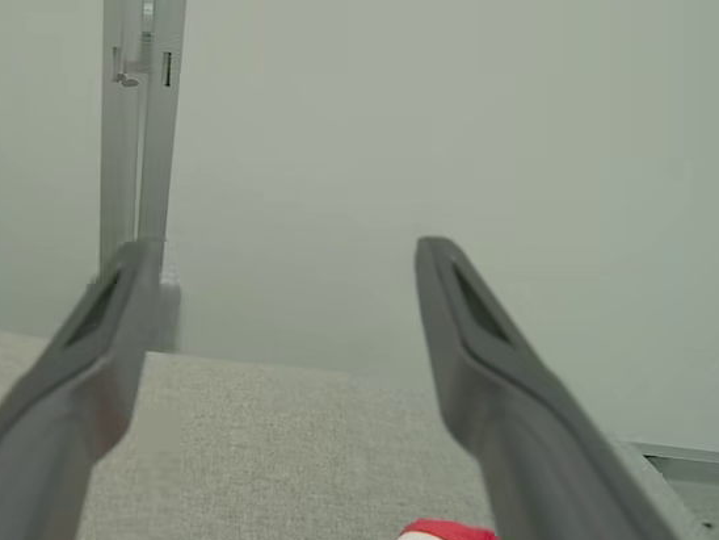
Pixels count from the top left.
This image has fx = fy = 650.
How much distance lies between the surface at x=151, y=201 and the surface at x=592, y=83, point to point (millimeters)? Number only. 403
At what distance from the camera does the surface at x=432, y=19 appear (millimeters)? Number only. 537
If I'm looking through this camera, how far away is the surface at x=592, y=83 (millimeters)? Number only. 581
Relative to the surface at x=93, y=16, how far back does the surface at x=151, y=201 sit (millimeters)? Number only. 94
